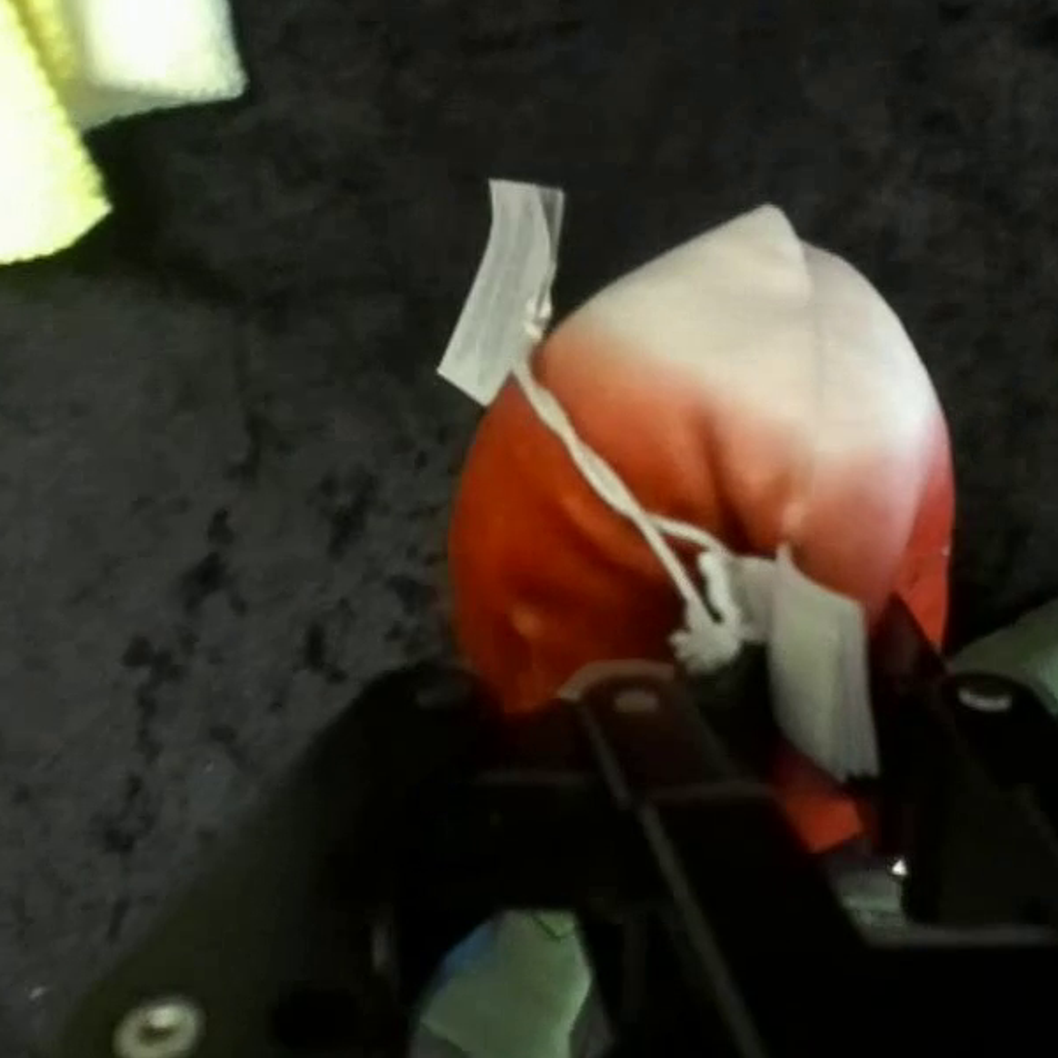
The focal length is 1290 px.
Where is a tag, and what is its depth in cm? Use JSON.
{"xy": [822, 707], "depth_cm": 13.8}
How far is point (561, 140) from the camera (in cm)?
23.4
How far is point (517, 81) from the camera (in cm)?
23.0
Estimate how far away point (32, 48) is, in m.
0.189
